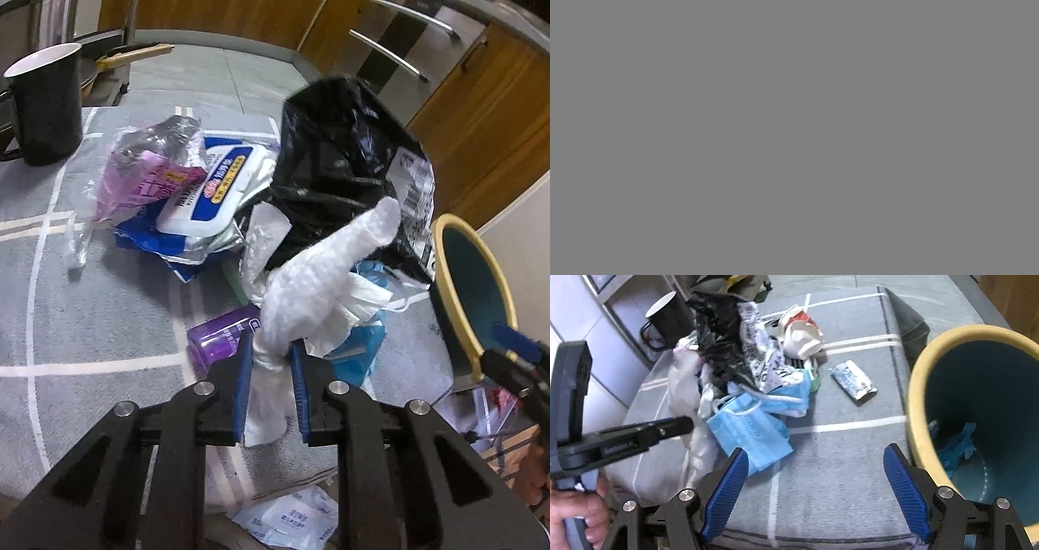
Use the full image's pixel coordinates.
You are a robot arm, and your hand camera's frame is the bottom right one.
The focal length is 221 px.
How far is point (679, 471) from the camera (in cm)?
23.1
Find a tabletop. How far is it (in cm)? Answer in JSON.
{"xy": [838, 493], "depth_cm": 18.3}
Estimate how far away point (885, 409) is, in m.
0.221
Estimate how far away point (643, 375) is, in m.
0.627
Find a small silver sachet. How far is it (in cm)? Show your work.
Pixel: (852, 382)
Endpoints: (843, 389), (863, 371)
Apparent span = √((863 − 843)² + (389 − 371)²) = 27 px
True span ≈ 3.0 cm
Depth = focal length × true span ÷ apparent span = 221 × 3.0 ÷ 27 = 24.6 cm
